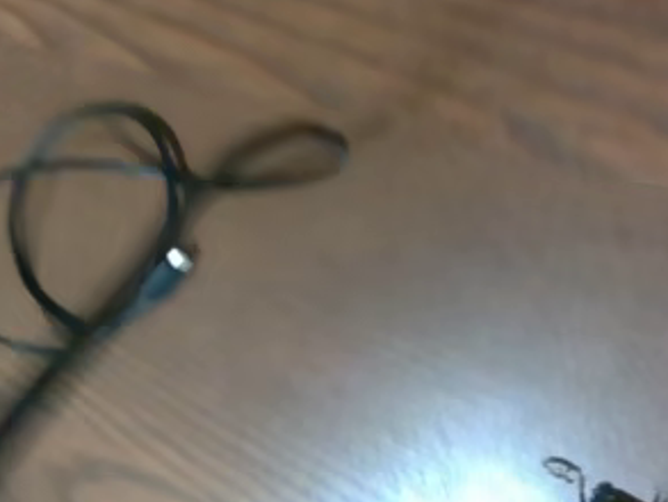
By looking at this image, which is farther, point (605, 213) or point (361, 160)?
point (361, 160)

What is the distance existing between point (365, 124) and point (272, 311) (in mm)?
85

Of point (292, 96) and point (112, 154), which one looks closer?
point (292, 96)

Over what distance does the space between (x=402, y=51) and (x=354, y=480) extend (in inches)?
6.56

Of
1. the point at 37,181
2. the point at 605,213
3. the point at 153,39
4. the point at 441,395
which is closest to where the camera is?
the point at 605,213

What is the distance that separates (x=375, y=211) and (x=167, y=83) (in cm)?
11.8

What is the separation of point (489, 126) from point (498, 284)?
55 mm

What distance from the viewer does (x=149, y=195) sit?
339 mm

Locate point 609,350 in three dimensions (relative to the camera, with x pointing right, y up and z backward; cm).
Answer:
(8.9, -3.3, -25.7)

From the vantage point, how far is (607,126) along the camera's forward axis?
0.26 m

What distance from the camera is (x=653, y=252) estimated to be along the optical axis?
251 millimetres

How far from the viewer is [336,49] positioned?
0.30 metres

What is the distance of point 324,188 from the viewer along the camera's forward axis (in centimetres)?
30.1

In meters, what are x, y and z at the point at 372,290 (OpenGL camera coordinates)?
(0.014, -0.016, -0.292)

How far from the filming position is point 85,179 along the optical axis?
357mm

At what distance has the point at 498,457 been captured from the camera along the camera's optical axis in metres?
0.27

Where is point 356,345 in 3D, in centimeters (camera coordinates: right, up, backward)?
(0.8, -3.7, -29.5)

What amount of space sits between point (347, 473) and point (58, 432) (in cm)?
16.6

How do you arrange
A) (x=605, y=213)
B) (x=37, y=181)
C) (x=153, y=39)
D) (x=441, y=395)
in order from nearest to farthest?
1. (x=605, y=213)
2. (x=441, y=395)
3. (x=153, y=39)
4. (x=37, y=181)

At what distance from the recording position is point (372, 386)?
29.2 cm

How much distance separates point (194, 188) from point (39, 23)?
133mm

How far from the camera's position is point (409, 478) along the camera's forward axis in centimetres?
28.6

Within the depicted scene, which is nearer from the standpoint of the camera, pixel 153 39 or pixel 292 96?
pixel 292 96
